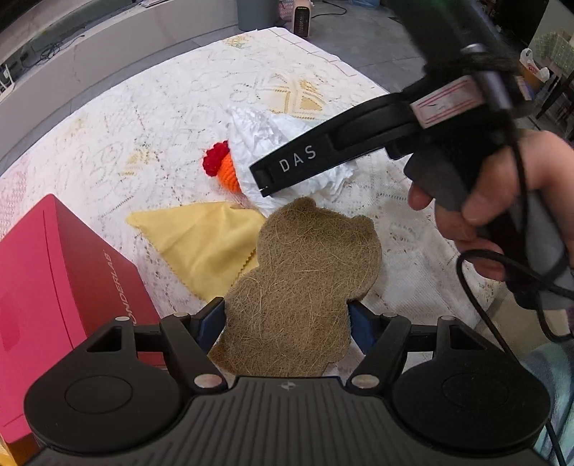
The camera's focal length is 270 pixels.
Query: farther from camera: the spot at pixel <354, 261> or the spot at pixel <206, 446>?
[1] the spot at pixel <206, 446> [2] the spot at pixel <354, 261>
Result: [2] the spot at pixel <354, 261>
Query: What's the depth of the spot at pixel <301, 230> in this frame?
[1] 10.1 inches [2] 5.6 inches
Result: [2] 5.6 inches
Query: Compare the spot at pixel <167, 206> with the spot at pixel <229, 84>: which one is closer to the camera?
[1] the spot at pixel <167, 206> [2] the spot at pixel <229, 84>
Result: [1] the spot at pixel <167, 206>
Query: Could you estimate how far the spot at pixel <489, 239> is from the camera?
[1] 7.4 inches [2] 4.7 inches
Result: [2] 4.7 inches
